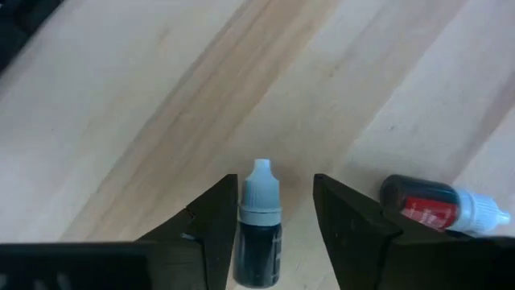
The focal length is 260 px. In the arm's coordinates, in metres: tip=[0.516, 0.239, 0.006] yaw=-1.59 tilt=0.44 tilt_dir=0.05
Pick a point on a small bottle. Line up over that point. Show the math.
Small bottle: at (460, 210)
Going straight down, the gripper lands at: (281, 189)
Error right in the image ~ 0.068 m
Error up in the image ~ -0.007 m
Image right, in the arm's axes = (cos(yaw), sin(yaw)) = (cos(-1.59), sin(-1.59)) = (-0.019, -1.000)
Image up, in the arm's axes = (-sin(yaw), cos(yaw)) = (1.000, -0.019)
Move = error right * image right + error up * image up = 0.068 * (-0.019, -1.000) + (-0.007) * (1.000, -0.019) = (-0.008, -0.068) m
Goal = tip + move = (0.516, 0.239) + (-0.008, -0.068) = (0.508, 0.171) m
Length of the move = sqrt((-0.008)**2 + (-0.068)**2) = 0.068 m
Lined up to begin with (within 0.02 m)? 0.068 >= 0.02, so no
